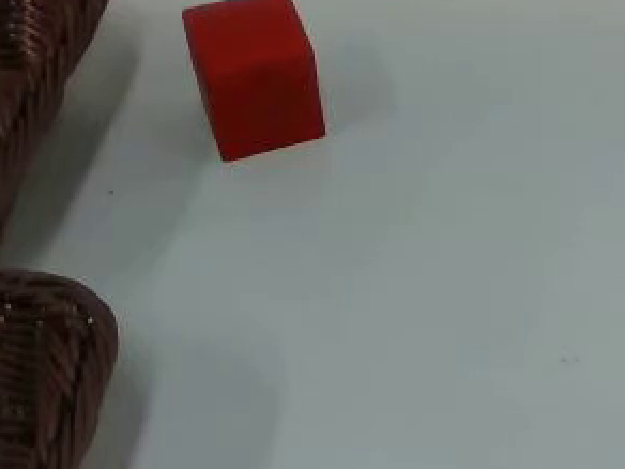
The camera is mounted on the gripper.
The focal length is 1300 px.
The depth of point (429, 1) exceeds that of point (227, 313) by 133 mm.
Taking depth into account, point (227, 313) and the red cube at (253, 73) are 107 mm apart.
As the crow flies, point (465, 300) to point (429, 1) is 201 mm.
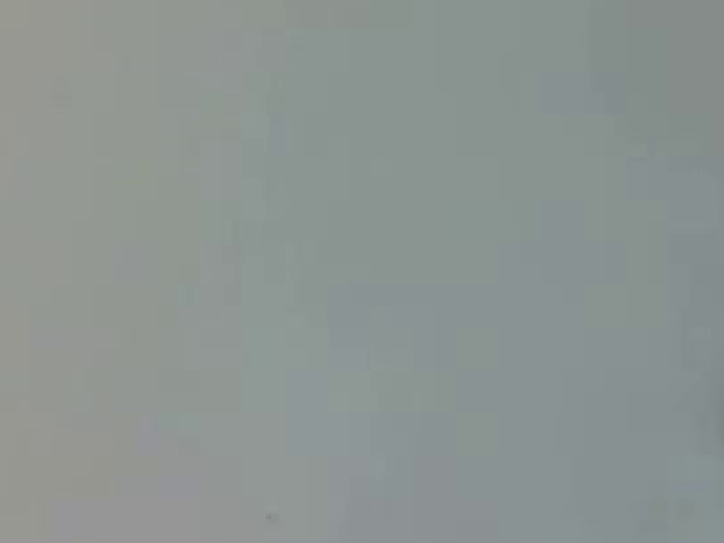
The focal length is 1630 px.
Taking depth into account, point (331, 270) and point (184, 365) are 52 mm apart.
As the crow flies, point (334, 467) to point (656, 14) is 193 mm.
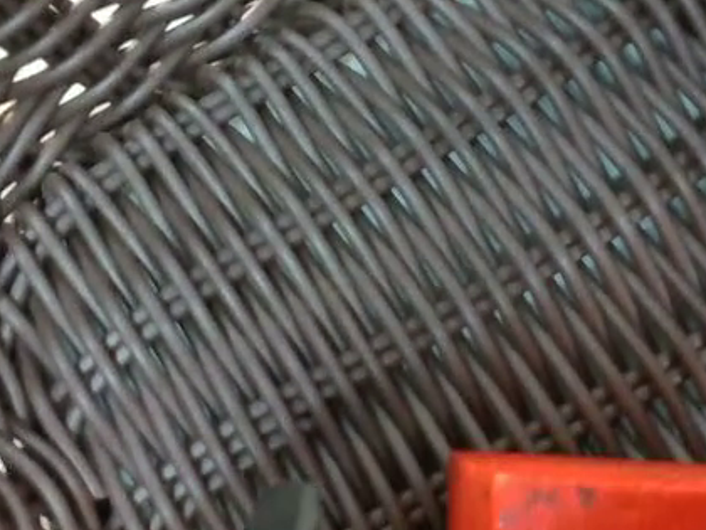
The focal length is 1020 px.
Taking depth into account, point (135, 2) and point (266, 369) are 63 mm apart.
As the crow flies, point (254, 340) to point (268, 194) is 25 mm.
